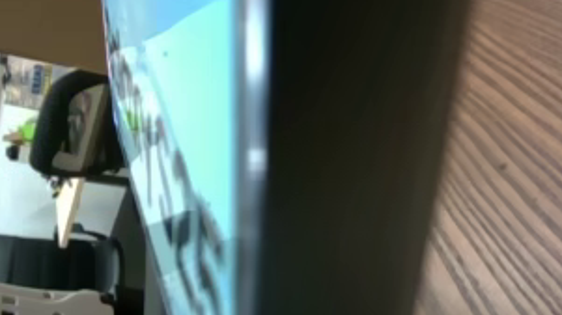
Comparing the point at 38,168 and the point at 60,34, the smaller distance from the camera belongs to the point at 60,34.
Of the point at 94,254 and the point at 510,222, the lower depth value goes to the point at 510,222.
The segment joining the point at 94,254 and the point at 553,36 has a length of 223.2 centimeters.
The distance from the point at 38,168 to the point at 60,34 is 96.3 centimeters.
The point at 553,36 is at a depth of 32.9 centimeters.
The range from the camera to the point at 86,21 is 77.7 centimeters.
